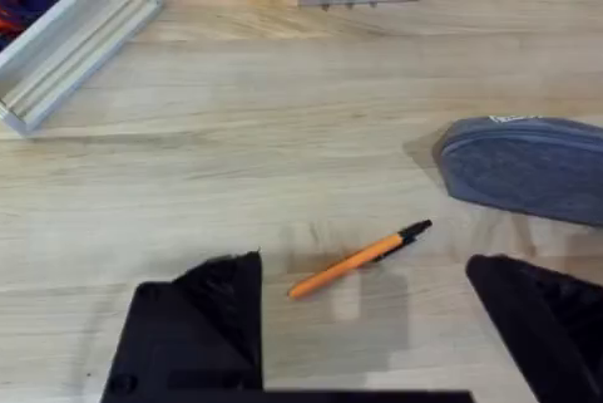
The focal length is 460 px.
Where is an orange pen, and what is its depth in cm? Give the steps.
Position in the image: (360, 259)
Edges: (289, 296), (432, 222)
Size in the image = sqrt((432 - 289)**2 + (296 - 222)**2) = 161 px
Actual size ~ 14.9 cm
Depth = focal length * actual size / size in the image = 460 * 14.9 / 161 = 42.6 cm
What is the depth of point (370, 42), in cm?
45.3
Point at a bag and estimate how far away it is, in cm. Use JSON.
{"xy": [555, 170], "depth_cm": 36.5}
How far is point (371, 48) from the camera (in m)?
0.452
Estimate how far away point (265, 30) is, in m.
0.448
